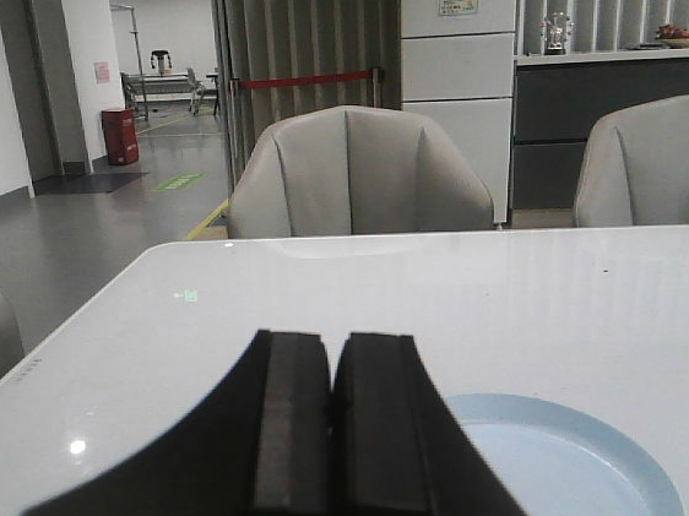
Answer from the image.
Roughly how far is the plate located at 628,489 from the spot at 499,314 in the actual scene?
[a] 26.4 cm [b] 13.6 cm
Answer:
a
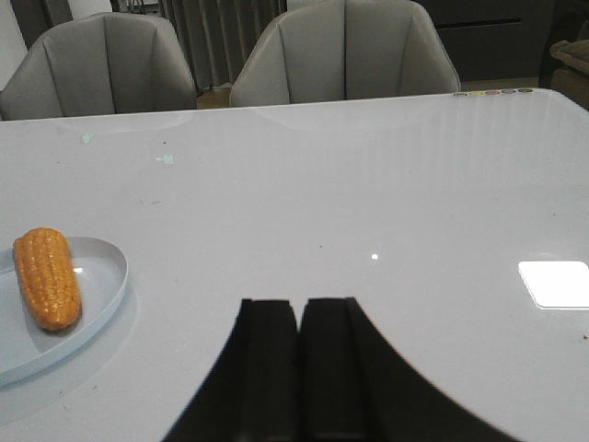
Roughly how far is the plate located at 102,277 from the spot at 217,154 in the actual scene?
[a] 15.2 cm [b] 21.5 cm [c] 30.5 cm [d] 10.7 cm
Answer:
c
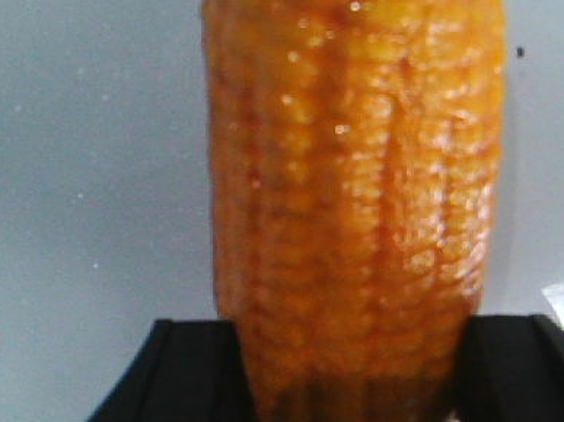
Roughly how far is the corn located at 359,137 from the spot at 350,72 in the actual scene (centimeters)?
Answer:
0.8 cm
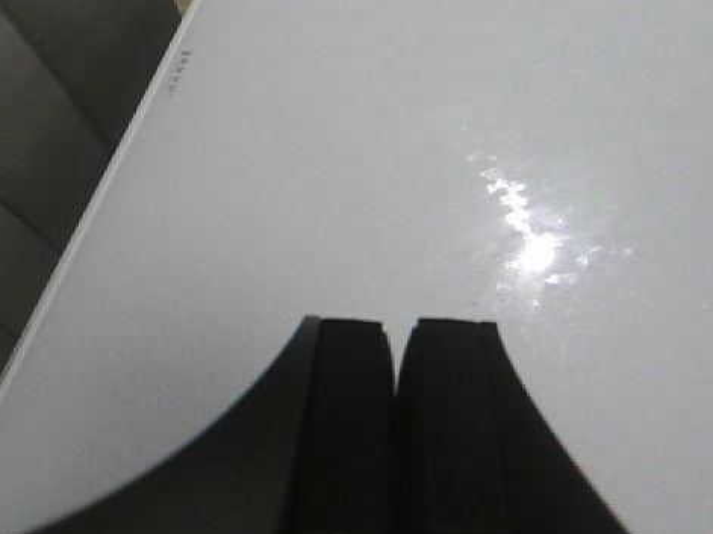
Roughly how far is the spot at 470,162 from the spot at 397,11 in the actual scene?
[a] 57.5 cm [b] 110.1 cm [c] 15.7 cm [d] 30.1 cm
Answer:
c
